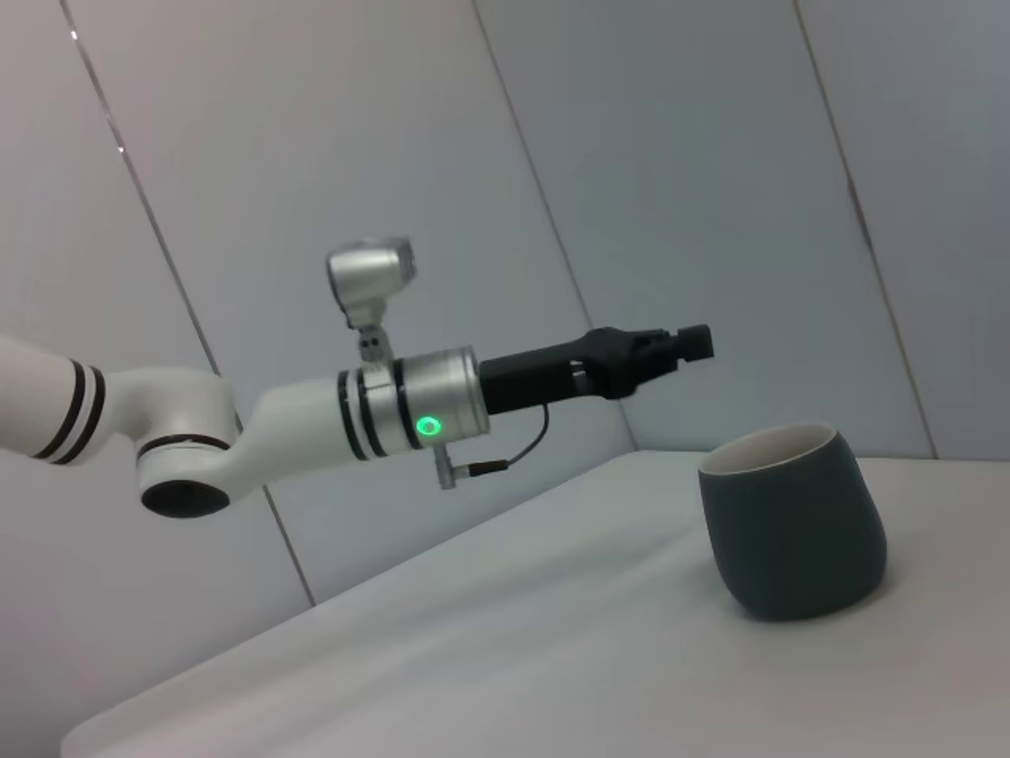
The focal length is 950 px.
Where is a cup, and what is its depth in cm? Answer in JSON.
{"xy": [797, 537], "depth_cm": 50.8}
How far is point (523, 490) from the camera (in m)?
0.98
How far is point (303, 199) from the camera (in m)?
0.90
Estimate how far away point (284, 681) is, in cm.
71.4
